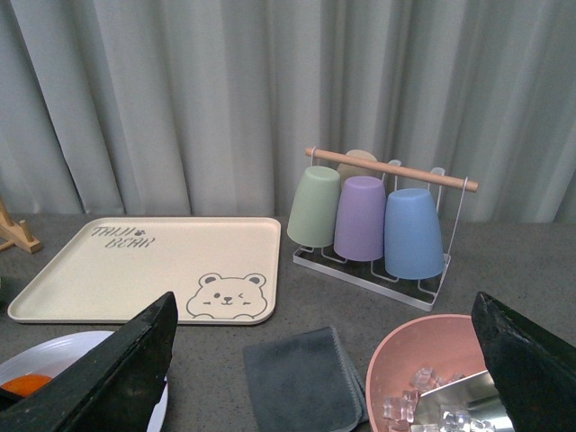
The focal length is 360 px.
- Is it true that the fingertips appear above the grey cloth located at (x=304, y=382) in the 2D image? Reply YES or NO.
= YES
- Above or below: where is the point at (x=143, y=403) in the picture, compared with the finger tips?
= below
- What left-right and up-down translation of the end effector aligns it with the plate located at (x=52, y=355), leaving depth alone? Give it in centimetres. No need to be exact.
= left: 28, then down: 27
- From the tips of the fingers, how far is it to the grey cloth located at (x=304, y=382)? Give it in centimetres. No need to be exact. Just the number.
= 34
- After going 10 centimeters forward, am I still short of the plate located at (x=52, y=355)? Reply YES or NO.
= YES
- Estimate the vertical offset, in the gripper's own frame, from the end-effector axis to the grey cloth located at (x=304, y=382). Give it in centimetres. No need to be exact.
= down: 29
